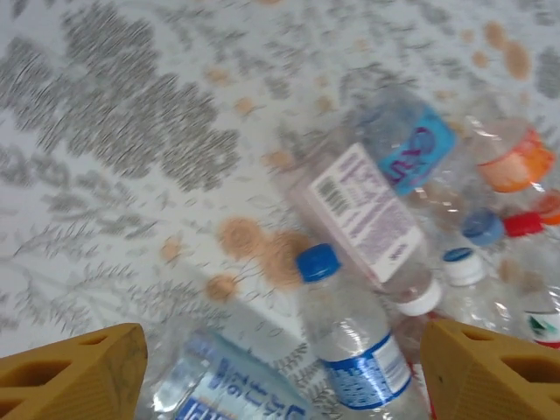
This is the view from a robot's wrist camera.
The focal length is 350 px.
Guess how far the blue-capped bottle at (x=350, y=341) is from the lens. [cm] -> Somewhere near 23.4 cm.
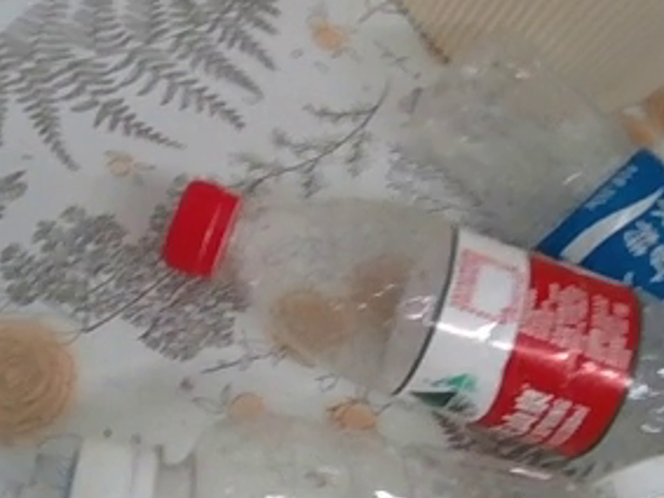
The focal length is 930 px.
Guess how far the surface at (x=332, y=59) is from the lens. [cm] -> Somewhere near 41.1 cm.
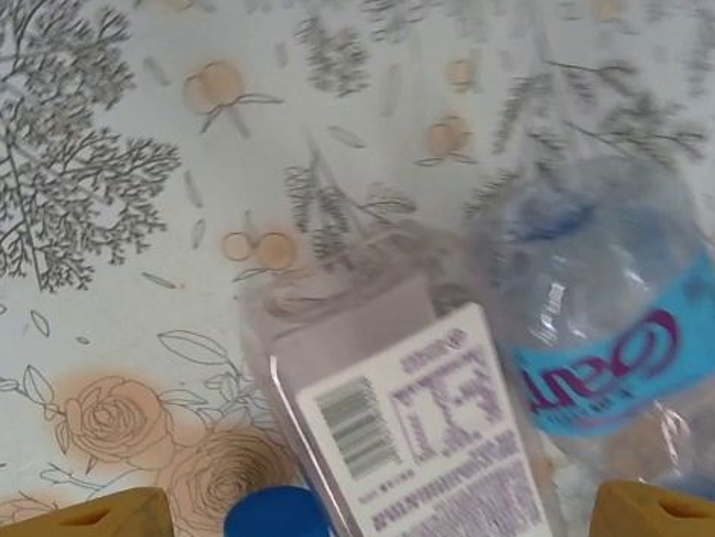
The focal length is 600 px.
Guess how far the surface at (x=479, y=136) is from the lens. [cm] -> Somewhere near 18.8 cm.
